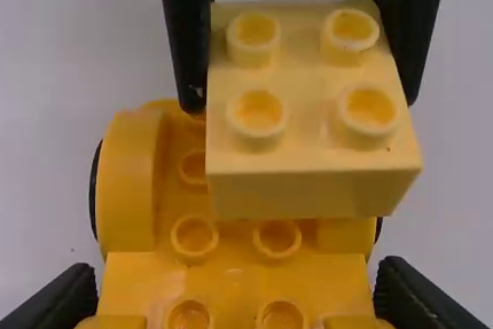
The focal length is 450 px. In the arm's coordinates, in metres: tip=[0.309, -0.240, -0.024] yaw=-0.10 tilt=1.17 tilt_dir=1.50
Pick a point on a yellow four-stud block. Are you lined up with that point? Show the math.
Yellow four-stud block: pixel (313, 89)
Going straight down, the gripper lands at: (235, 285)
Offset right in the image: about 0.015 m
Offset up in the image: about 0.018 m
Image right, in the arm's axes = (cos(yaw), sin(yaw)) = (cos(-0.10), sin(-0.10)) = (0.995, -0.100)
Image up, in the arm's axes = (-sin(yaw), cos(yaw)) = (0.100, 0.995)
Move = offset right * image right + offset up * image up = 0.015 * (0.995, -0.100) + 0.018 * (0.100, 0.995) = (0.017, 0.016) m
New position = tip + move = (0.309, -0.240) + (0.017, 0.016) = (0.326, -0.224) m
Distance to move = sqrt(0.017^2 + 0.016^2) = 0.023 m
Lined up (within 0.02 m)? 0.023 >= 0.02, so no
